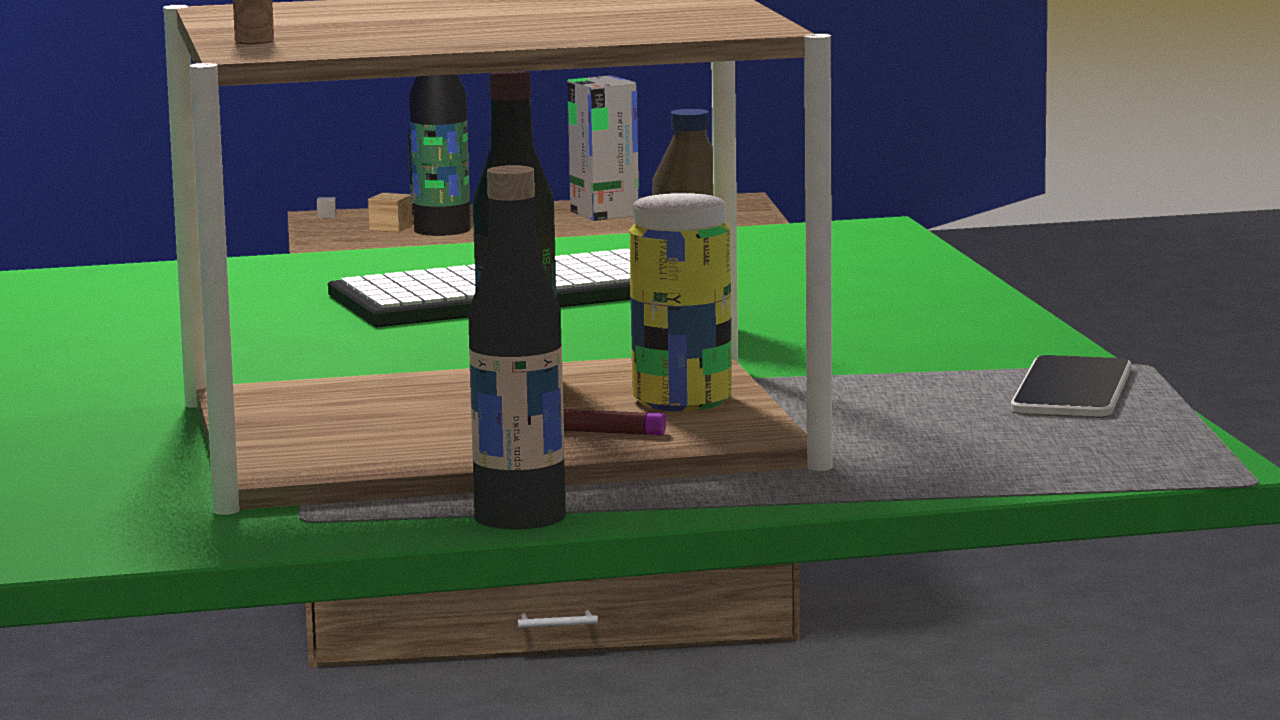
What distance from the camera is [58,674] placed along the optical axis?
4.409 metres

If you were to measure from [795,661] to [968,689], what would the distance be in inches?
9.93

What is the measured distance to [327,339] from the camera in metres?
2.650

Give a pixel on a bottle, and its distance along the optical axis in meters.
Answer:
(516, 368), 2.097 meters

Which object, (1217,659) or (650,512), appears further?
(1217,659)

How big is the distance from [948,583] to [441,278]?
2069 millimetres

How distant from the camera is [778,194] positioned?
6.686m

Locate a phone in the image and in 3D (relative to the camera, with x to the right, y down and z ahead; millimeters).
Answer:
(1071, 386), at (319, 20, 2421)

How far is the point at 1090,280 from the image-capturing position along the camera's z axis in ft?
21.736

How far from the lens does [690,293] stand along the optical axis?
7.623ft

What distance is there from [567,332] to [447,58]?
0.555m

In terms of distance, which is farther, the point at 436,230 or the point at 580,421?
the point at 436,230

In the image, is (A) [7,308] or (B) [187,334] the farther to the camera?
(A) [7,308]

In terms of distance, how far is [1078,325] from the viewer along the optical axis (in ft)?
20.503

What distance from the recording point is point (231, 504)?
7.113 feet

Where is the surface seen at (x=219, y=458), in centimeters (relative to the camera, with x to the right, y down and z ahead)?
(-27.7, 6.5, 215.9)

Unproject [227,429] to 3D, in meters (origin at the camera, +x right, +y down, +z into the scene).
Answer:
(-0.271, 0.046, 2.156)

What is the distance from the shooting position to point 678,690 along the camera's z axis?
430.2 centimetres

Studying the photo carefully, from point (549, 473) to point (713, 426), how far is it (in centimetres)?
21.7
